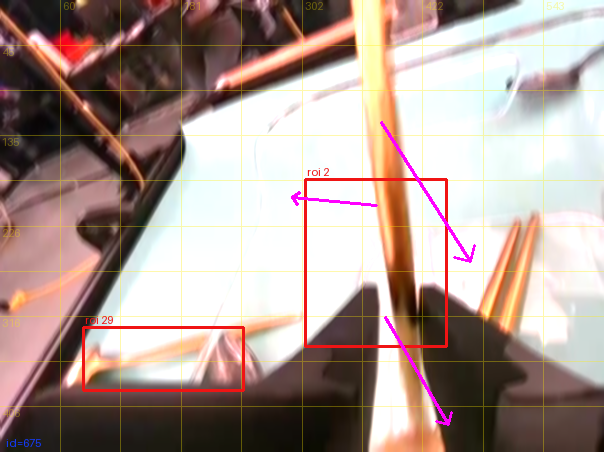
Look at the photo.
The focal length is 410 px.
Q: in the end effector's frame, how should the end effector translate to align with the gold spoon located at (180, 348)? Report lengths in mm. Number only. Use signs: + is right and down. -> (-133, 116)
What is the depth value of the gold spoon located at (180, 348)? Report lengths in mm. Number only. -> 278
